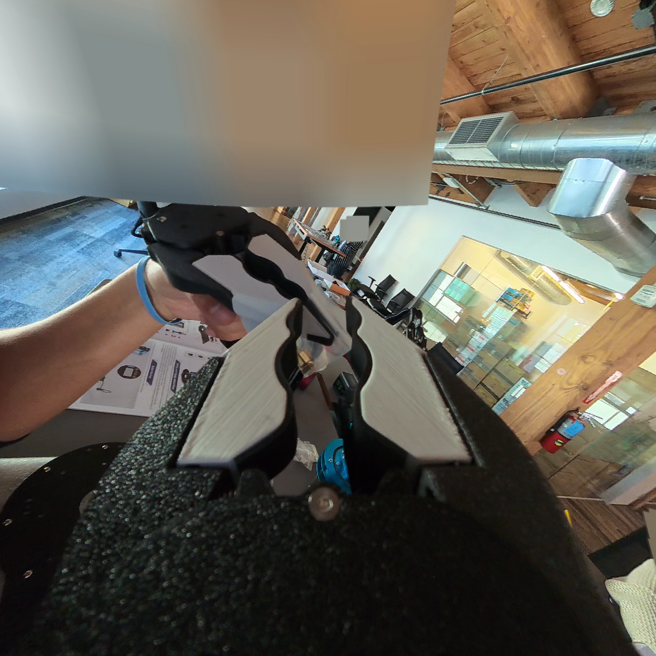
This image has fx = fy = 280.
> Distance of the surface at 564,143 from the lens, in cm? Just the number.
214.5
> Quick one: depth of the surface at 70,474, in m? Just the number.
0.324
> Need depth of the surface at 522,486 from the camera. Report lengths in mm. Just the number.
58
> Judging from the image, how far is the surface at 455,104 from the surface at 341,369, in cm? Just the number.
383.6
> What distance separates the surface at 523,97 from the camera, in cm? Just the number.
288.0
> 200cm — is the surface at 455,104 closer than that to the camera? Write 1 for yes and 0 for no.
0
